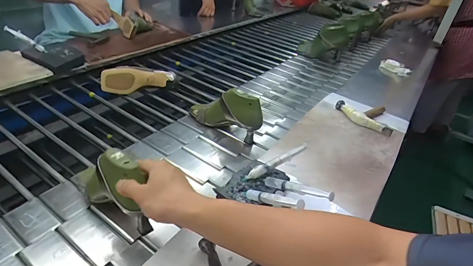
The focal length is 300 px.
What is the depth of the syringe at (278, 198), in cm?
47.4
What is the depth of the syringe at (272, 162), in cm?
57.4
